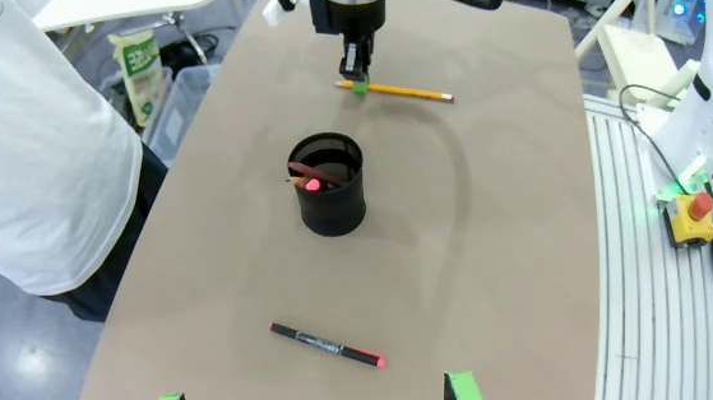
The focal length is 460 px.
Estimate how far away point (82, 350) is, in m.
1.59
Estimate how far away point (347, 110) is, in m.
0.65
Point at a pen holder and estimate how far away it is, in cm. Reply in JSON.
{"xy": [332, 212], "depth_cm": 52.2}
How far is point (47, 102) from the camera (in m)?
0.57
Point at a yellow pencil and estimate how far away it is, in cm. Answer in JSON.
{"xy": [440, 97], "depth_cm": 63.4}
